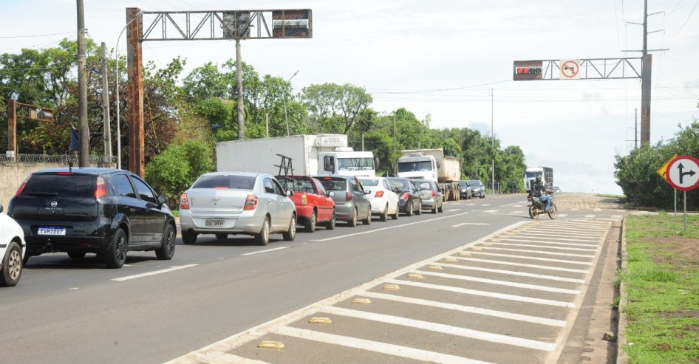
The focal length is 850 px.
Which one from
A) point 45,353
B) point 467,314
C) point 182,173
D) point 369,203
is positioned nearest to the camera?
point 45,353

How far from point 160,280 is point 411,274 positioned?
3.73 meters

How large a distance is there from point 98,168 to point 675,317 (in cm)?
899

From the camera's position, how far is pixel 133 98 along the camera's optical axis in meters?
35.2

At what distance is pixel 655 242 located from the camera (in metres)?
19.9

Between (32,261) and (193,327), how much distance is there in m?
7.57

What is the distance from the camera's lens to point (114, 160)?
40.1 m

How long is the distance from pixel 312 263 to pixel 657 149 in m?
43.5

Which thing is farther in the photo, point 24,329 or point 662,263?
point 662,263

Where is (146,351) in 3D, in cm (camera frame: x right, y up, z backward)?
(-166, -139, -699)

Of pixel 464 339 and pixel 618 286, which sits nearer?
pixel 464 339

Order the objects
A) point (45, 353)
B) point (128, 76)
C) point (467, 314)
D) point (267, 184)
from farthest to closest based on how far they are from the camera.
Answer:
1. point (128, 76)
2. point (267, 184)
3. point (467, 314)
4. point (45, 353)

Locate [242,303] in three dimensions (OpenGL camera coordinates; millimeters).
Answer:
(-1234, -1401, -9860)

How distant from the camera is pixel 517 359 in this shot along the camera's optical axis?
7.15 metres

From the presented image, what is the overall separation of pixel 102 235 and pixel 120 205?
2.48 ft

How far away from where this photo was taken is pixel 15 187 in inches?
1389

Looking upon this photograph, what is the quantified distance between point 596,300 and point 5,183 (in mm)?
29310

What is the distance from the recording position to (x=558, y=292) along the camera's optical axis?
1165 cm

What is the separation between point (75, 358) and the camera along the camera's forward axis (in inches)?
261

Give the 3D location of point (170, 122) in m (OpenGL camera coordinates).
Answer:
(-11.57, 3.82, -55.09)

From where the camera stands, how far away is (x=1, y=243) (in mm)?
10539

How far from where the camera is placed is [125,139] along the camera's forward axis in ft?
180

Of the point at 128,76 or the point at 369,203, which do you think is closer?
the point at 369,203
